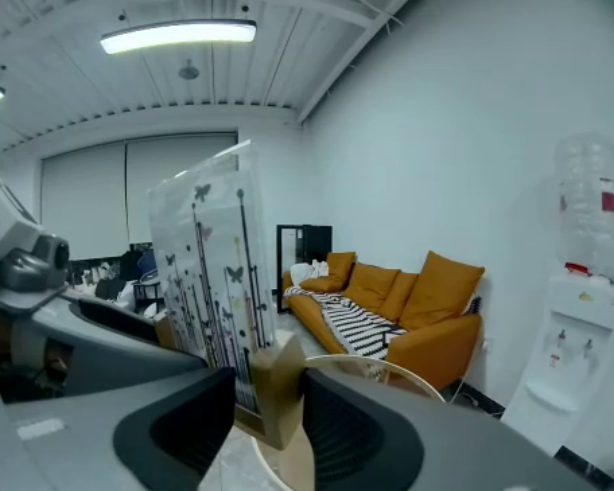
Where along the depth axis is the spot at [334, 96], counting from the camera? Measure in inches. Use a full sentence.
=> The spot at [334, 96] appears at a camera distance of 84.8 inches.
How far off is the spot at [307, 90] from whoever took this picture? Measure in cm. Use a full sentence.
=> In this image, the depth of the spot at [307, 90] is roughly 238.7 centimetres.
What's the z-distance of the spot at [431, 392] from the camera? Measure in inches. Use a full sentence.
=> The camera is separated from the spot at [431, 392] by 20.4 inches.
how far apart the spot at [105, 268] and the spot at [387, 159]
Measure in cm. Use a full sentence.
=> A string stretched from the spot at [105, 268] to the spot at [387, 159] would measure 363.9 centimetres.
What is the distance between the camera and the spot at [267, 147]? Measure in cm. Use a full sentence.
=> In camera coordinates, the spot at [267, 147] has a depth of 273.1 centimetres.
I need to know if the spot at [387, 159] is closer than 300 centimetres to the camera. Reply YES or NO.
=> YES.
